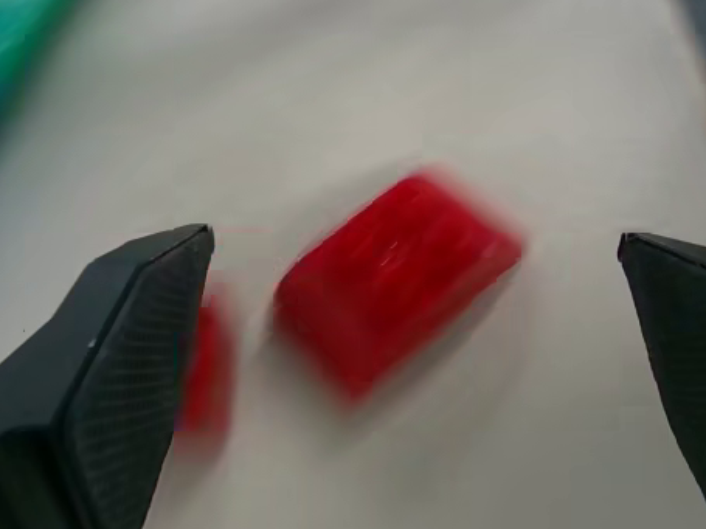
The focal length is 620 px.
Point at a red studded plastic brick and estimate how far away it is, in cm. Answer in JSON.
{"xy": [380, 286], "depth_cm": 14.0}
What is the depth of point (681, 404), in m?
0.081
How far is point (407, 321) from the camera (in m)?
0.136
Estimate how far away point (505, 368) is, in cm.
13.6
